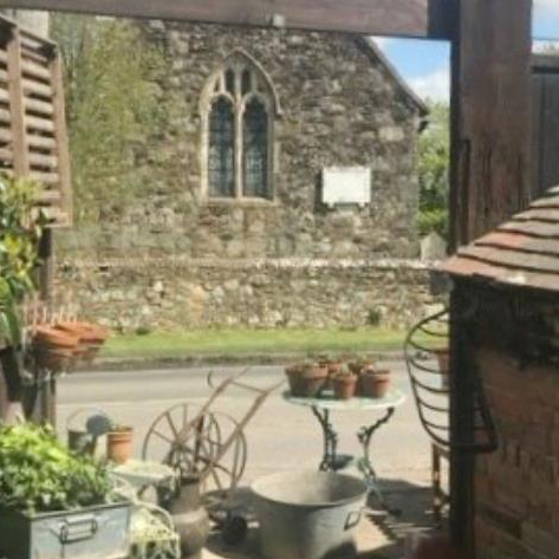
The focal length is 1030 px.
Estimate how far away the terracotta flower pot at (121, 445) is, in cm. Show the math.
Endpoints: (119, 426), (119, 465)
True size ~ 33.2 cm
Size in pixels = 465 - 426 = 39 px
Distance from the camera = focal length * true size / size in pixels = 1030 * 33.2 / 39 = 876.8 cm
